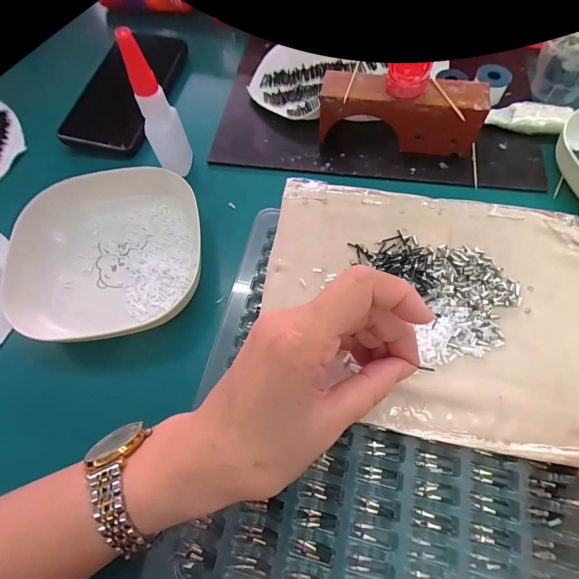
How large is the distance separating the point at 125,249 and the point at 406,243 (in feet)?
0.728

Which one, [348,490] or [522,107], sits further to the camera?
[522,107]

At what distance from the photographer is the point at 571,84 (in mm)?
329

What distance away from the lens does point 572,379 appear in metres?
0.210

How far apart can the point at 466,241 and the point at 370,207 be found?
0.074 metres

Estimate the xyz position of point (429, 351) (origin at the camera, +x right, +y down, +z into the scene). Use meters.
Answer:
(0.088, 0.039, 0.221)

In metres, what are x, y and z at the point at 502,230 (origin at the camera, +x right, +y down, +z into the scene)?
(0.157, -0.043, 0.259)

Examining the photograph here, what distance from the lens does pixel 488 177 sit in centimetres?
30.5

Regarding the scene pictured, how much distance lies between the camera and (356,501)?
0.203m

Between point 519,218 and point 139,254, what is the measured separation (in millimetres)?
295

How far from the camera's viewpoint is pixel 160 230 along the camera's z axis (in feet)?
0.967

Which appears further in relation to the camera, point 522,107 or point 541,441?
point 522,107

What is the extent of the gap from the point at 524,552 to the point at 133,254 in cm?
31.8

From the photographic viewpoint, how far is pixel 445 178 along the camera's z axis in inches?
12.08

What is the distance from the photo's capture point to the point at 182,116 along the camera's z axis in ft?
1.292

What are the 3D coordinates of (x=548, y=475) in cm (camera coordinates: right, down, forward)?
(15.1, 10.8, 20.5)

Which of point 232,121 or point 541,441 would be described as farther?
point 232,121

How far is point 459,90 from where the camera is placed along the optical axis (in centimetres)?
28.1

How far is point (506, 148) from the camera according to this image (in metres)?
0.319

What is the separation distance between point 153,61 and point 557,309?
0.432 meters

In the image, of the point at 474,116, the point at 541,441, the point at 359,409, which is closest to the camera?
the point at 359,409

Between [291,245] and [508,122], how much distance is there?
9.33 inches

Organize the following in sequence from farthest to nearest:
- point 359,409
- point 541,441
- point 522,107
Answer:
point 522,107, point 541,441, point 359,409
